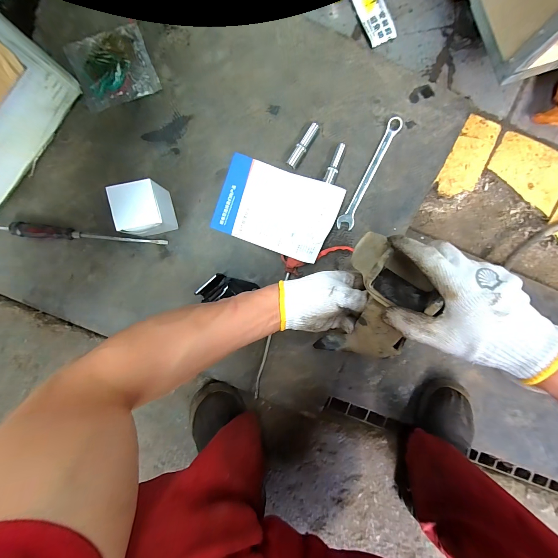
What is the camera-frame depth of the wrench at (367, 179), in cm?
46.5
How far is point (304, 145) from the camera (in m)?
0.441
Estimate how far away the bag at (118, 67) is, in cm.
43.7
